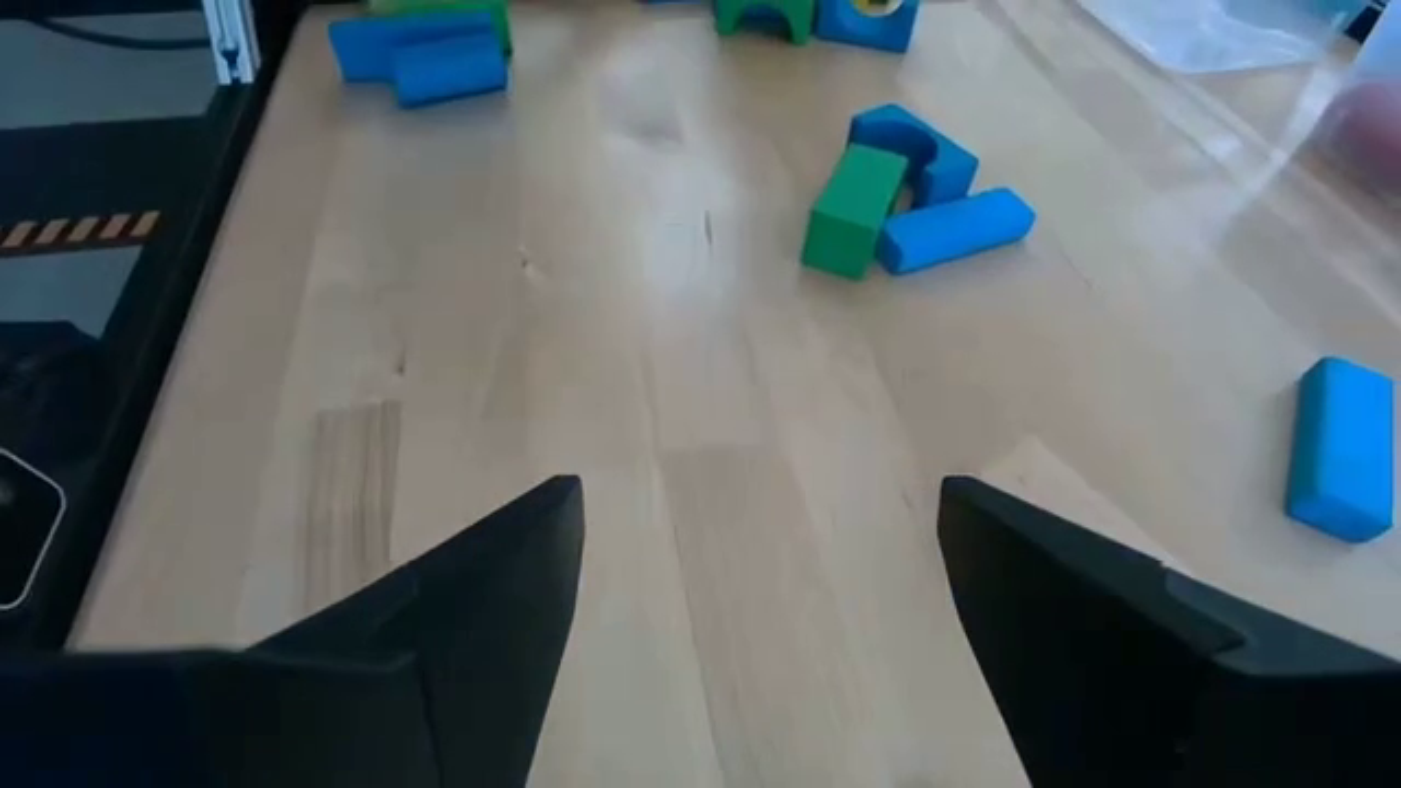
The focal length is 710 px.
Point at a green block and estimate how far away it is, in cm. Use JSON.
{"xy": [854, 206], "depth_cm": 30.9}
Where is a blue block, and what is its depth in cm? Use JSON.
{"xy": [1340, 462], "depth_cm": 24.5}
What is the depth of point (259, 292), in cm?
31.1
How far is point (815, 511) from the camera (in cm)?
24.7
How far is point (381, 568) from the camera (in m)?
0.230
